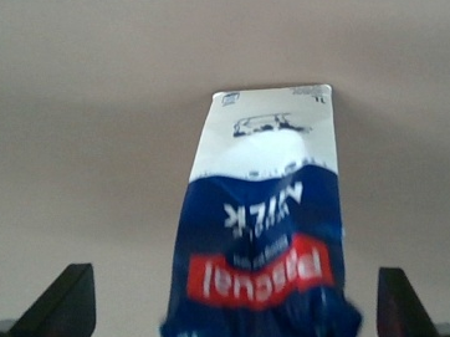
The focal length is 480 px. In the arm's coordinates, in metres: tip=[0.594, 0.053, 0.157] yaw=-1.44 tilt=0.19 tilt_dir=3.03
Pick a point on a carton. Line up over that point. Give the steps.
Carton: at (264, 213)
Going straight down, the gripper lands at: (241, 279)
Error right in the image ≈ 0.008 m
Error up in the image ≈ 0.021 m
Image right, in the arm's axes = (cos(yaw), sin(yaw)) = (cos(-1.44), sin(-1.44)) = (0.130, -0.991)
Image up, in the arm's axes = (-sin(yaw), cos(yaw)) = (0.991, 0.130)
Move = error right · image right + error up · image up = 0.008 · (0.130, -0.991) + 0.021 · (0.991, 0.130) = (0.022, -0.005) m
Goal = tip + move = (0.594, 0.053) + (0.022, -0.005) = (0.616, 0.048) m
Length of the move = √(0.022² + (-0.005)²) = 0.023 m
Already lined up (within 0.02 m)? 0.023 ≥ 0.02, so no
